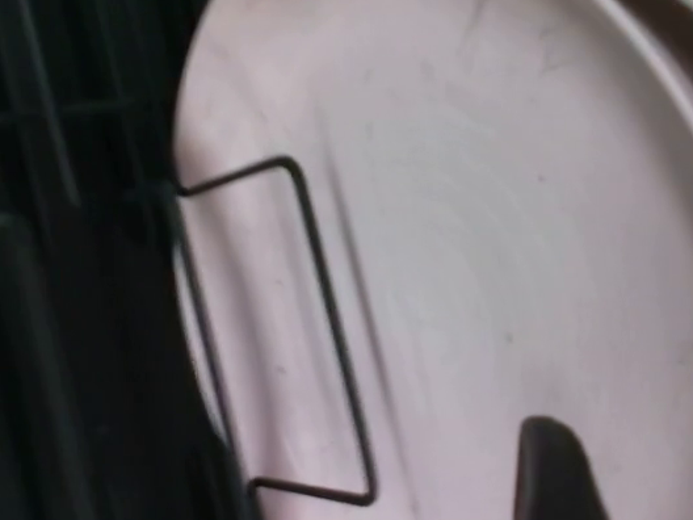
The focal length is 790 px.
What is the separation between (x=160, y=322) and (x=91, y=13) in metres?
0.107

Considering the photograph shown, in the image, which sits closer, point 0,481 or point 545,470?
point 545,470

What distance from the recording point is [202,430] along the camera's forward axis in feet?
0.920

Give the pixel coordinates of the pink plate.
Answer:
[482, 219]

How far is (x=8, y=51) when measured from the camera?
0.843 ft

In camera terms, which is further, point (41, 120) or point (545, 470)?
point (41, 120)

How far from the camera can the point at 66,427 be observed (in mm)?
253

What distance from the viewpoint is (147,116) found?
0.915ft

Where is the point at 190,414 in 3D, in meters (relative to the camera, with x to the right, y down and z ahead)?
(-0.054, 0.054, 0.279)

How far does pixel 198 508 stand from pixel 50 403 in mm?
63

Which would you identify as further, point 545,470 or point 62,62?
point 62,62

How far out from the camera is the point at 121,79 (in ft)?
0.902

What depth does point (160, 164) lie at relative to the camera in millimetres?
280

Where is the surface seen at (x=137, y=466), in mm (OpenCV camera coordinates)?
(-70, 69, 268)

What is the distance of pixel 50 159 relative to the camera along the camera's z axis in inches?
10.27

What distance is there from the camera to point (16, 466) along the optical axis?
24.5cm

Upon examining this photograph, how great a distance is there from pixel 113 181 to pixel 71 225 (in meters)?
0.020

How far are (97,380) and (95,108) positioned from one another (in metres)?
0.091
